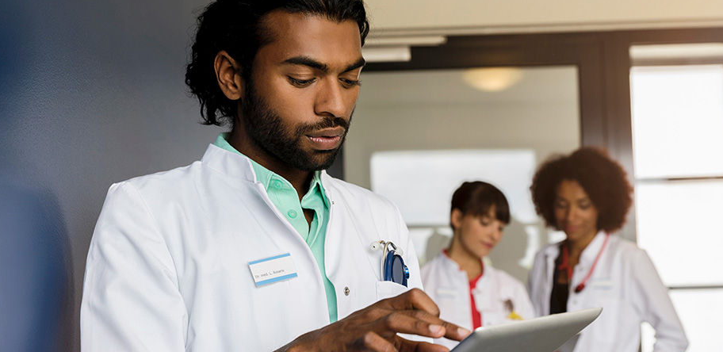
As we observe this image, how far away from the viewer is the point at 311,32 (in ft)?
3.73

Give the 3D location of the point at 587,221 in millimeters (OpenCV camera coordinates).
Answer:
(977, 197, 3286)

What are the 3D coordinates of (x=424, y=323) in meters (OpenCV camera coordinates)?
(0.06, 0.15, 0.77)

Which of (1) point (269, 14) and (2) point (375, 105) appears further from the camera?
(2) point (375, 105)

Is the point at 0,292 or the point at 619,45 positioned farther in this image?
the point at 619,45

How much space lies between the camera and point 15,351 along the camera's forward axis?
995 millimetres

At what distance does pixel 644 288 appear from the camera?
3120mm

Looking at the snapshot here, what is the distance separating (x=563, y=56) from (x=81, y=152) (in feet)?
8.14

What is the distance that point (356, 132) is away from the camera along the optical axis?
3.31 metres

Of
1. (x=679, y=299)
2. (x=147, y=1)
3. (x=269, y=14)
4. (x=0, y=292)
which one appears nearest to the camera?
(x=0, y=292)

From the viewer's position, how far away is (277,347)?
1038 mm

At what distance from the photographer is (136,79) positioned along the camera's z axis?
1499 millimetres

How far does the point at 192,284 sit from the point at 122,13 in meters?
0.64

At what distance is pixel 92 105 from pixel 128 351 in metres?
0.50

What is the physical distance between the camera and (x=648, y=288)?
311 centimetres

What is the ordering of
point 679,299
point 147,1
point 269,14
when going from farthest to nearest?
1. point 679,299
2. point 147,1
3. point 269,14

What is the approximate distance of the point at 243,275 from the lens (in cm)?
104

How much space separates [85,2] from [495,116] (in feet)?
7.49

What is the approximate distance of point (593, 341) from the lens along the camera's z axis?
10.2ft

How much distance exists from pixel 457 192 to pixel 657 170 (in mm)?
862

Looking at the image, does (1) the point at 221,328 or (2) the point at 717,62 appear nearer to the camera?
(1) the point at 221,328

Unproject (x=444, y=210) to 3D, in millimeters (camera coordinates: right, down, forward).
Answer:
(359, 150, 3299)

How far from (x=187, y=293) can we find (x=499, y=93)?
2.47m
